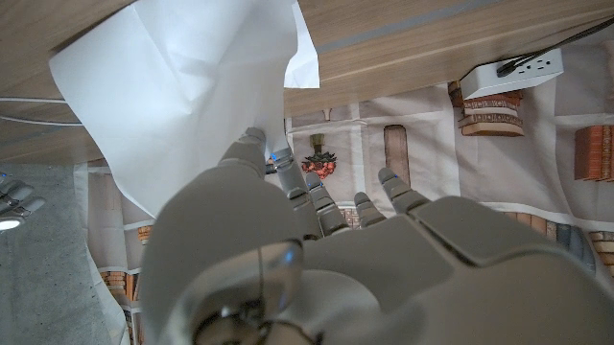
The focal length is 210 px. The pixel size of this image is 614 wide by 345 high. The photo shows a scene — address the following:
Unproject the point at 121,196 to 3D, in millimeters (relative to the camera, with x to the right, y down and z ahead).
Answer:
(-661, 63, 780)

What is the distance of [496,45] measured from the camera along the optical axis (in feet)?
1.206

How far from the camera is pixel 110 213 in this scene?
2.662 ft

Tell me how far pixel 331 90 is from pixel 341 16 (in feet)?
0.682

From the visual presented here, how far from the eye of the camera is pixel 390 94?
0.532 meters

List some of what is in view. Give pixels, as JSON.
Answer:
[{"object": "white sheet", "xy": [182, 91]}]

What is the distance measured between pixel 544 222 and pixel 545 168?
0.343 ft

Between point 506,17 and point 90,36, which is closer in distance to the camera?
point 90,36

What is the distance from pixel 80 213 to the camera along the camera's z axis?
817mm

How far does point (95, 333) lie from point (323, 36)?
4.026 ft

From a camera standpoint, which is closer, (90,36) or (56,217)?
(90,36)

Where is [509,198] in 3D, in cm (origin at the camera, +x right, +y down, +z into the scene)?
(45.1, 4.2, 46.3)

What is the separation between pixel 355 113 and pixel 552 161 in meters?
0.424

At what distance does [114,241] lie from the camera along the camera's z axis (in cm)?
80.4

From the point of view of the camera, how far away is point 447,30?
12.14 inches

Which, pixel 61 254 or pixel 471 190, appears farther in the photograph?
pixel 61 254

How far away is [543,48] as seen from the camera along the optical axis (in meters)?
0.401

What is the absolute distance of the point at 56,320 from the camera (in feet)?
2.397
